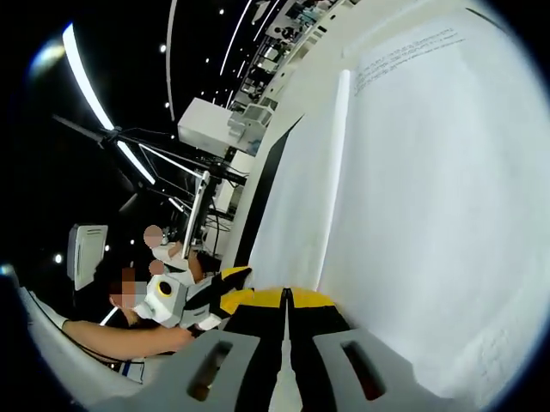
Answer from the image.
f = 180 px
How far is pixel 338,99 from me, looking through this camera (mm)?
~159mm
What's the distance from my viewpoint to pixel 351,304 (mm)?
~76mm
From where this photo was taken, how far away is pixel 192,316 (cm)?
~20.5cm
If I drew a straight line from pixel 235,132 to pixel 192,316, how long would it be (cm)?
~412.8cm
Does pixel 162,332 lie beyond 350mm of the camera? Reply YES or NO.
NO
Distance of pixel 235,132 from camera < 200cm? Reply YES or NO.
NO
